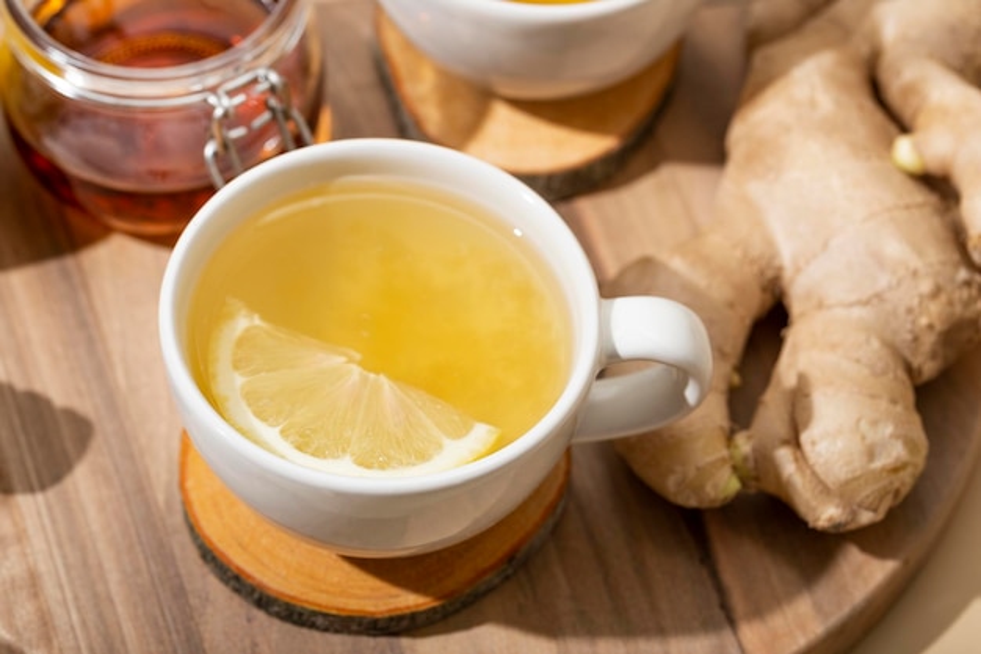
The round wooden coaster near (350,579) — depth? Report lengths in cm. 53.5
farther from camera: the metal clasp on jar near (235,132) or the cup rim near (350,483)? metal clasp on jar
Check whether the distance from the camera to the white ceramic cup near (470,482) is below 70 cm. yes
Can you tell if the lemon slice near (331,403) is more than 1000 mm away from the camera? no
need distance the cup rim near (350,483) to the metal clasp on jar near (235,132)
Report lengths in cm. 13.7
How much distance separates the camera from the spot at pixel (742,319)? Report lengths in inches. 22.7
